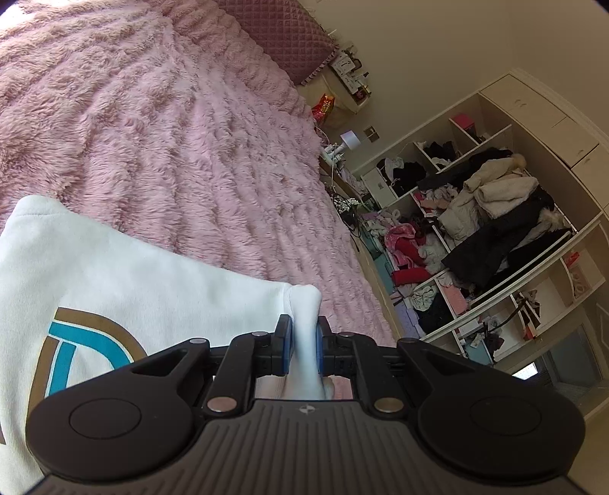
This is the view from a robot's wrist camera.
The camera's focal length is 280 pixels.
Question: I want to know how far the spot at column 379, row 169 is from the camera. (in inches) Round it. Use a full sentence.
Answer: The depth of the spot at column 379, row 169 is 106 inches.

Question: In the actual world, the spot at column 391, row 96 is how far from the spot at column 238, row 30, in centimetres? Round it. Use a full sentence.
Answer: In the real scene, the spot at column 391, row 96 and the spot at column 238, row 30 are separated by 151 centimetres, point to point.

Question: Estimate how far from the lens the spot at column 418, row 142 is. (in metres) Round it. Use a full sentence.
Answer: The z-distance from the camera to the spot at column 418, row 142 is 2.58 metres.

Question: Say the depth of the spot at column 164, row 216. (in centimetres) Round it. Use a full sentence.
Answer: The spot at column 164, row 216 lies at roughly 27 centimetres from the camera.

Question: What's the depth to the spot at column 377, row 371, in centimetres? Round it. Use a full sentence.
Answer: Relative to the camera, the spot at column 377, row 371 sits at a depth of 7 centimetres.

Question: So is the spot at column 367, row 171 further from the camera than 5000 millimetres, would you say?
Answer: no

